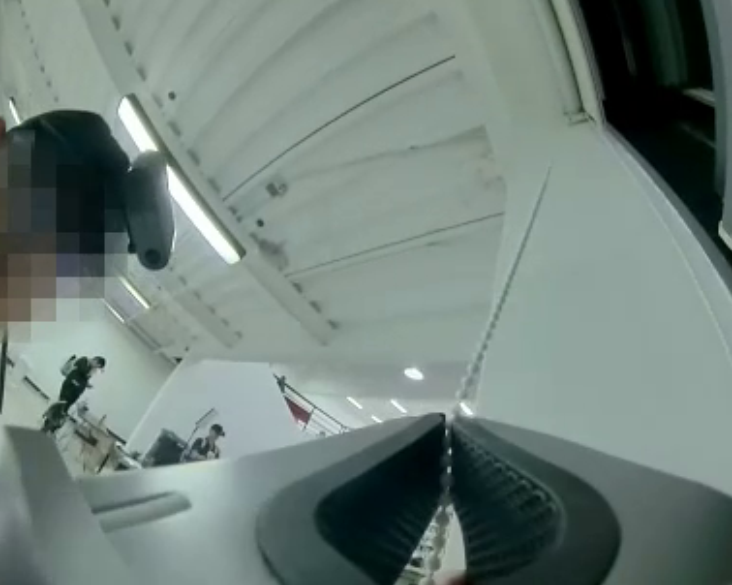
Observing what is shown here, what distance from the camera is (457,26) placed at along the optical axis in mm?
658

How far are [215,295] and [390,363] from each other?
2.09 meters

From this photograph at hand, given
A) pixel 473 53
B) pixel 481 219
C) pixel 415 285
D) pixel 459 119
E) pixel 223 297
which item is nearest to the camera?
pixel 473 53

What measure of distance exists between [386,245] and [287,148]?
728 millimetres

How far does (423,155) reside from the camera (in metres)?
1.17

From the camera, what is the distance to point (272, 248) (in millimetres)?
2098

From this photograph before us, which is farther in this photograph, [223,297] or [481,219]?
[223,297]

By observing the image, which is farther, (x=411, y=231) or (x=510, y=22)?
(x=411, y=231)

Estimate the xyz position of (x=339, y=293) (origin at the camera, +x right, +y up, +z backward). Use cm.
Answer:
(-18.6, -0.7, -211.9)

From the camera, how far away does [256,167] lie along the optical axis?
1643mm

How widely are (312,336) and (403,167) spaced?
1.57 meters

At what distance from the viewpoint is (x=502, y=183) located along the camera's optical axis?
1075 mm

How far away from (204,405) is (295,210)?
379.7 centimetres

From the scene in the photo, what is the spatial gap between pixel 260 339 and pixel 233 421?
2.21 m

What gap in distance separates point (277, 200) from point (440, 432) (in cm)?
183.6

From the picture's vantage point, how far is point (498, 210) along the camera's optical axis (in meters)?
1.17

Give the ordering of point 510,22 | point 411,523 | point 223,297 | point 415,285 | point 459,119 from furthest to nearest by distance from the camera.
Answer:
point 223,297 → point 415,285 → point 459,119 → point 510,22 → point 411,523

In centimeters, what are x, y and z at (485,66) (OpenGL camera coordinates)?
(30.9, 67.3, -67.6)

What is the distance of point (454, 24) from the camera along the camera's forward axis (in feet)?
2.18

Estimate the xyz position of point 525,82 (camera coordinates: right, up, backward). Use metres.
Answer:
(0.404, 0.592, -0.611)

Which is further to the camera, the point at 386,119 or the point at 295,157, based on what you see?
the point at 295,157

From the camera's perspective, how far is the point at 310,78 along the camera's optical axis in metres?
1.14

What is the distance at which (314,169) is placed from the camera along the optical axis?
147.2 centimetres
